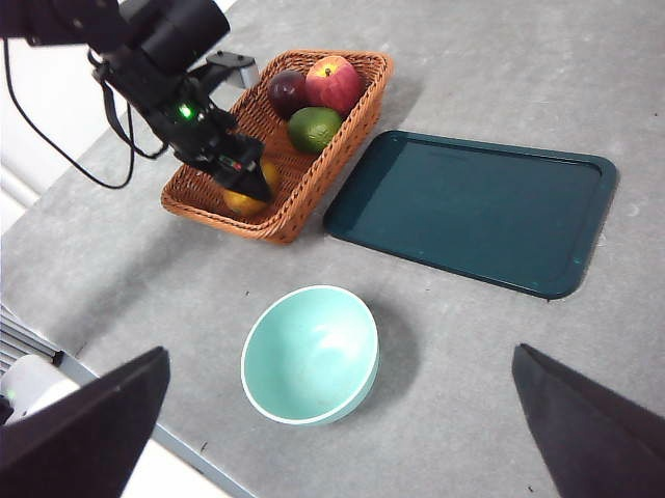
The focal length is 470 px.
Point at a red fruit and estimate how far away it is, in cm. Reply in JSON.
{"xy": [333, 84], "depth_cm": 55.4}
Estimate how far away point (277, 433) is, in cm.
41.2
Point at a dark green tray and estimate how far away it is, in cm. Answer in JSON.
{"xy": [473, 211], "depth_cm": 47.1}
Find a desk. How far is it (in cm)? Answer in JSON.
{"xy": [644, 93], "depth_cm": 49.0}
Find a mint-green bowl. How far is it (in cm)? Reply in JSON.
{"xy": [310, 356], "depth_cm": 43.2}
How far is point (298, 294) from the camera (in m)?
0.424
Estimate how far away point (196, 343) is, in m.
0.495
